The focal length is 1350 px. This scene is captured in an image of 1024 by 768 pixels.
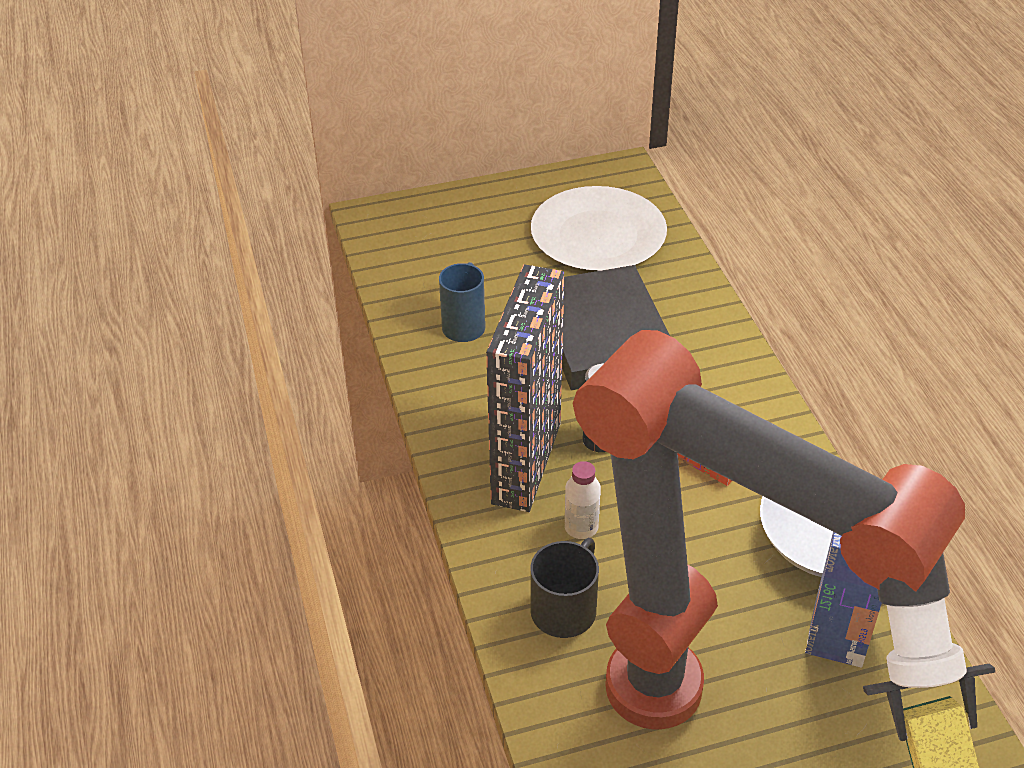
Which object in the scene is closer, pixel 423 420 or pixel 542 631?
pixel 542 631

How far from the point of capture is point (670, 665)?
4.954 feet

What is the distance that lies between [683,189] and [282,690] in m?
1.778

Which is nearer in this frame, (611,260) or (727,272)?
(611,260)

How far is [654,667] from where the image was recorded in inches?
60.37

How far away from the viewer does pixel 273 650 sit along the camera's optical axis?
2578mm

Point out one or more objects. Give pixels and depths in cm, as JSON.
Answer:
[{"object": "plate", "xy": [598, 228], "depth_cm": 230.0}]

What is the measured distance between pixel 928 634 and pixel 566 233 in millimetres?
1126

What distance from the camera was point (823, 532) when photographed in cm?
182.5

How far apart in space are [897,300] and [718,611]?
5.747 feet

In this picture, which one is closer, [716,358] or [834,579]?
[834,579]

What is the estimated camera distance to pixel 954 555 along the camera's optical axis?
8.942 ft

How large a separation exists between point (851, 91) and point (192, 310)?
2001 millimetres

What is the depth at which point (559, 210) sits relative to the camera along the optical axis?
2.325 metres

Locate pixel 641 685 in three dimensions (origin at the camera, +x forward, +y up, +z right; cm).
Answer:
(160.4, -35.8, 15.4)

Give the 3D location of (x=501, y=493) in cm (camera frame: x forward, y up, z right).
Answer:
(184.8, -15.0, -1.4)

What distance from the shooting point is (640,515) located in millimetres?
1407

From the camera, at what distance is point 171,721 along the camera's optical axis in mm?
2470
